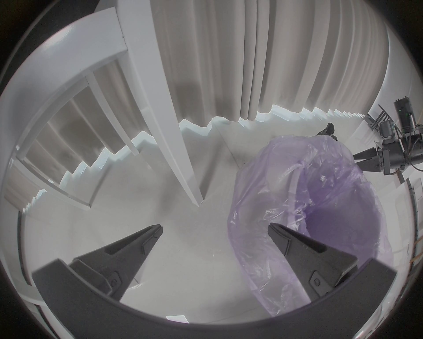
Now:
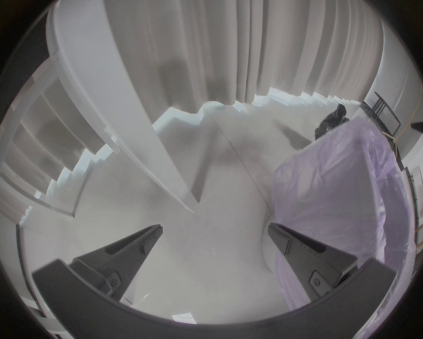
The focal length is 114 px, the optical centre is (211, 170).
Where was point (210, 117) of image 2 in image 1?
[217, 130]
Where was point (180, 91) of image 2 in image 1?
[193, 107]
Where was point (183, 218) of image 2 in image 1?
[190, 212]
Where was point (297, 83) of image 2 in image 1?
[298, 101]
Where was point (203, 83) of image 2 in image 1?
[212, 101]
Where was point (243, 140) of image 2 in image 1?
[244, 152]
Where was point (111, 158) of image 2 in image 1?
[129, 159]
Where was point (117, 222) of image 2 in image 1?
[131, 213]
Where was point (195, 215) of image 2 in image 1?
[199, 211]
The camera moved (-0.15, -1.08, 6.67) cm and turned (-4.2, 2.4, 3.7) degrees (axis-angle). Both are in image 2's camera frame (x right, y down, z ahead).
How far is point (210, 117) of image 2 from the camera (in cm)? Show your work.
In image 1: (217, 130)
Lens distortion: small
With the camera's turn undone = (217, 130) rotated by (4.2, -2.4, -3.7) degrees = (209, 120)
Disparity in y = 120 - 117 = 3 px, too small to triangulate
Depth by eye ≈ 43.0 cm
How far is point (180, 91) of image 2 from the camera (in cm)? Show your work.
In image 1: (193, 107)
Lens distortion: too large to triangulate
Depth by eye ≈ 33.9 cm
